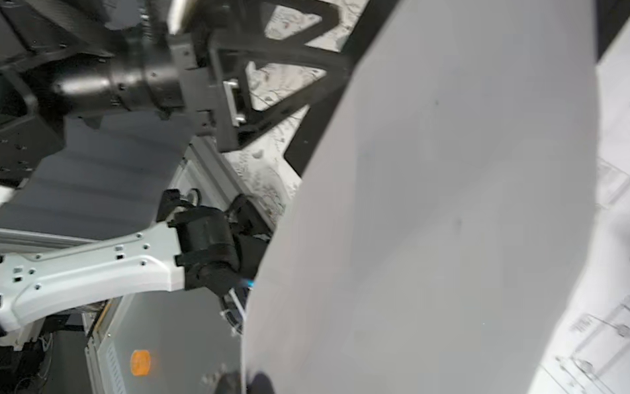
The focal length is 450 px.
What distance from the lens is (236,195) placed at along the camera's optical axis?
0.691 meters

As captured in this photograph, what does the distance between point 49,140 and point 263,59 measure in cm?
16.9

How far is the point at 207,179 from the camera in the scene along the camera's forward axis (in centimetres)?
75.5

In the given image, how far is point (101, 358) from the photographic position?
3.013 ft

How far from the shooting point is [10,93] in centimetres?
27.3

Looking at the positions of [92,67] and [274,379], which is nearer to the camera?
[274,379]

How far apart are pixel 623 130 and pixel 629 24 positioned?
7.9 cm

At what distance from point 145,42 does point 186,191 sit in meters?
0.548

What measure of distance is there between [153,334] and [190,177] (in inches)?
10.64

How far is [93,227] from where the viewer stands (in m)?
0.798

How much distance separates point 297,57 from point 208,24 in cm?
7.8

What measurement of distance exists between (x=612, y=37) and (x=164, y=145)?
65.3cm

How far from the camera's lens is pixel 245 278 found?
54.5cm

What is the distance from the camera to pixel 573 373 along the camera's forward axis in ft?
1.235

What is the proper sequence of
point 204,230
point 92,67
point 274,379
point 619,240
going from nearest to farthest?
point 274,379 < point 92,67 < point 619,240 < point 204,230

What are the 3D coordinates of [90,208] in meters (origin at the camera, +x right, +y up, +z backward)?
(-0.414, -0.020, -0.773)

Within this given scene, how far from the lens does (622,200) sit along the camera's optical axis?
0.367m

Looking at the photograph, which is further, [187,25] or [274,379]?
[187,25]

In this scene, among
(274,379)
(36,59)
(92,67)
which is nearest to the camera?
(274,379)

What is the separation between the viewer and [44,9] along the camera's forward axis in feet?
0.738

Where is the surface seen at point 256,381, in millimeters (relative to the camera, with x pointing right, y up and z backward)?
(-12, -34, -91)

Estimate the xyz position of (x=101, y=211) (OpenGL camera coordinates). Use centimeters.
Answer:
(-40.2, -2.6, -79.1)

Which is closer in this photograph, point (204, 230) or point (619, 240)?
point (619, 240)
